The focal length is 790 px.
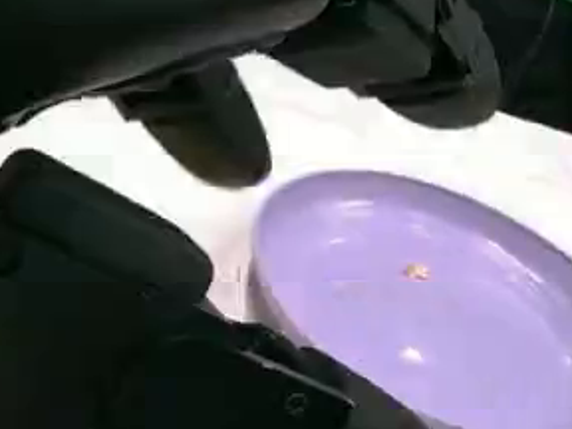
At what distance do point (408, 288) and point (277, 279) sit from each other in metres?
0.072

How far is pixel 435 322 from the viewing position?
37.4cm

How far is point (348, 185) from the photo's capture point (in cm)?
42.1

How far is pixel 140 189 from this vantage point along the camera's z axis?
0.403 metres

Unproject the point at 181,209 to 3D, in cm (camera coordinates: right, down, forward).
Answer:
(-5.2, -0.2, 40.0)

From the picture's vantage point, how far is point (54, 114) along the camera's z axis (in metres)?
0.444

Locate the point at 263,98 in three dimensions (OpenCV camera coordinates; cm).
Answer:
(-1.5, -8.1, 54.6)

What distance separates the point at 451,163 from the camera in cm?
54.8

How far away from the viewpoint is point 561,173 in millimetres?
597

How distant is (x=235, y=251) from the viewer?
383 millimetres

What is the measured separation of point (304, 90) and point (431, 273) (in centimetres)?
22.5

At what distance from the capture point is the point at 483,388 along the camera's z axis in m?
0.343

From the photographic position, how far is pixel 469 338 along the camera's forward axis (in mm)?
371

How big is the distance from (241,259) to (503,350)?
0.438 feet

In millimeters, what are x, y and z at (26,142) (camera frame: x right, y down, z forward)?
(-132, -37, 411)
